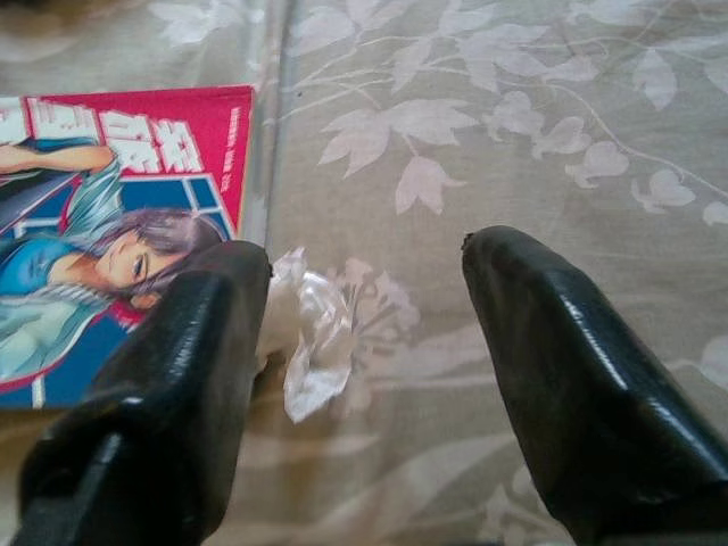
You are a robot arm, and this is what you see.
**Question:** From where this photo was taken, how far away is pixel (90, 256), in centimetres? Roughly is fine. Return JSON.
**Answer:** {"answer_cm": 18}

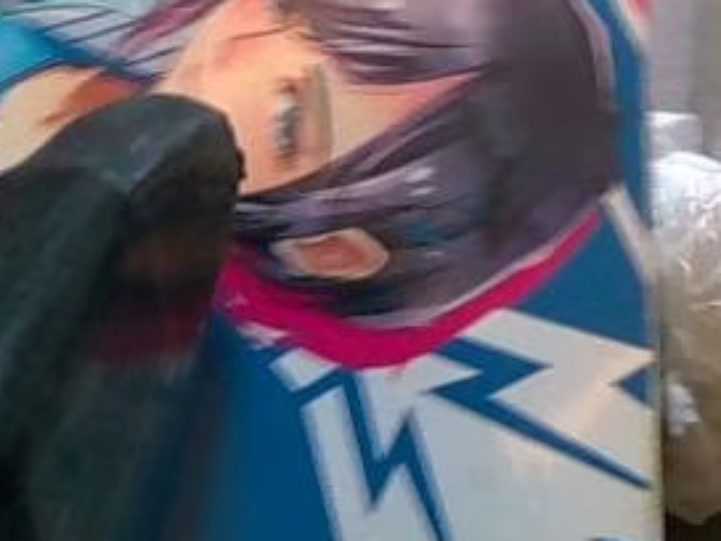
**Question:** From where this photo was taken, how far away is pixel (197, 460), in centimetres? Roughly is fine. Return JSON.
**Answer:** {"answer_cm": 11}

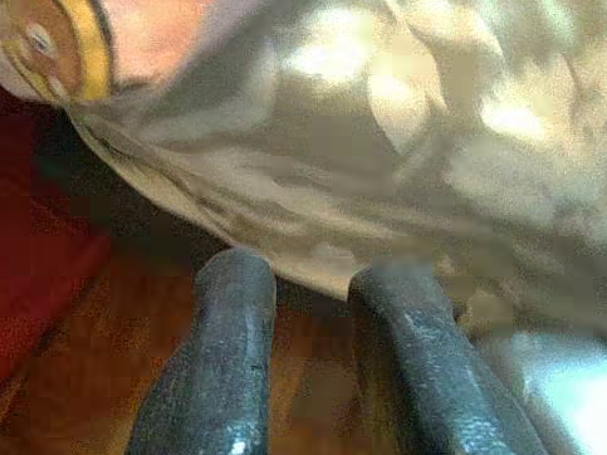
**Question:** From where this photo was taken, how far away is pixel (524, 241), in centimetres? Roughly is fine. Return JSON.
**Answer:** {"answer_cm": 26}

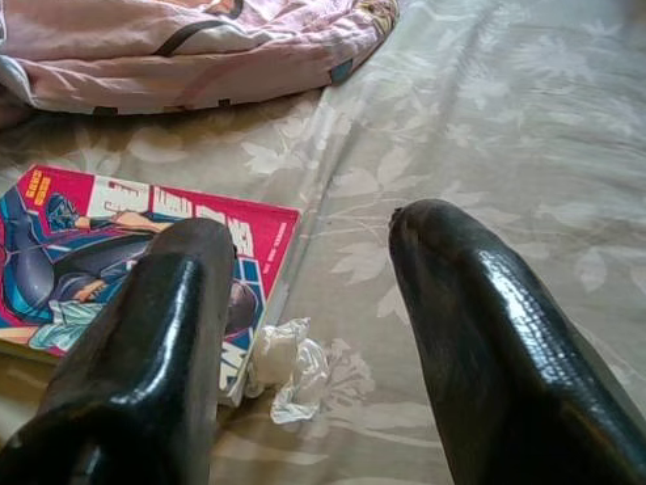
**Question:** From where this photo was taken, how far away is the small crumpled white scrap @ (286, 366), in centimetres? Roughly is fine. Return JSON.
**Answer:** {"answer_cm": 29}

